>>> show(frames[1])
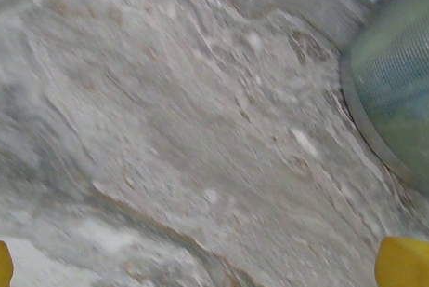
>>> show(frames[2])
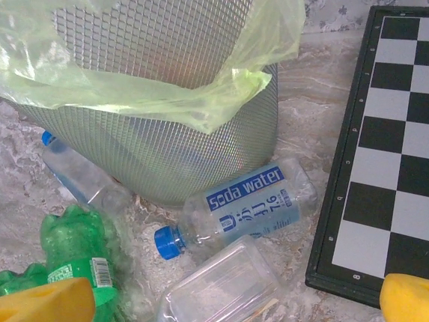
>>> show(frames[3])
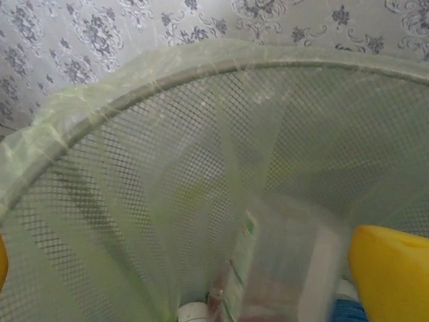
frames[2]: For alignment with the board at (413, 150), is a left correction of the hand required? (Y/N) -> N
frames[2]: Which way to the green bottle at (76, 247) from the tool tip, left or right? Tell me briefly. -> Left, I think.
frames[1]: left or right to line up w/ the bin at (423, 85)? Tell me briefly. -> Right!
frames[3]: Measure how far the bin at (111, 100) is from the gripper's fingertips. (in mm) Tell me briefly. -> 121 millimeters in a straight line.
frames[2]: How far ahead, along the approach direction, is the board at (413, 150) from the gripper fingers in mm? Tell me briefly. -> Around 192 millimeters to go.
